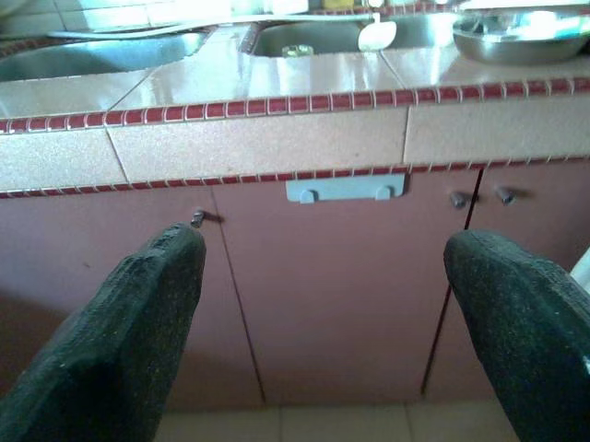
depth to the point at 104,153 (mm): 365
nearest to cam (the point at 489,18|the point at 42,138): point at 42,138
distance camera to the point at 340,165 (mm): 370
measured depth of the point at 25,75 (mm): 717
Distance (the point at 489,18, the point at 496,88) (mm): 154
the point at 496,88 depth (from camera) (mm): 329
